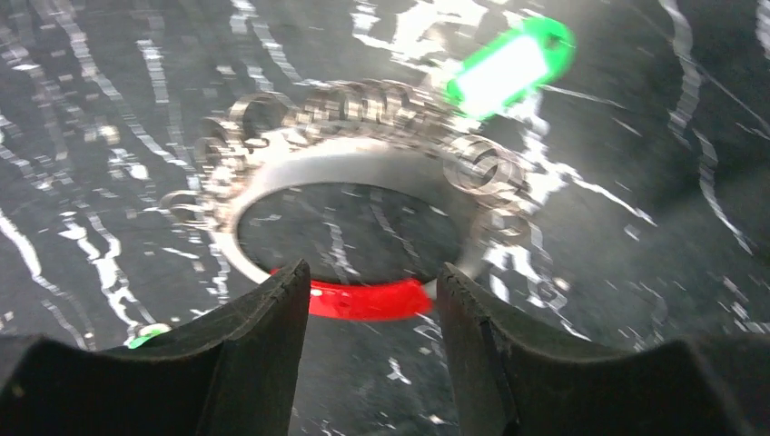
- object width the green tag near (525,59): 2.4 cm
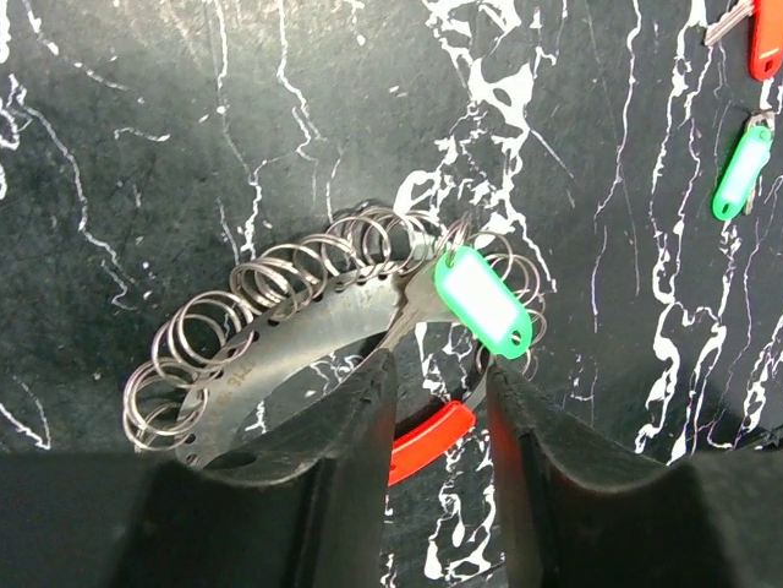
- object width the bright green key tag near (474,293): 2.1 cm
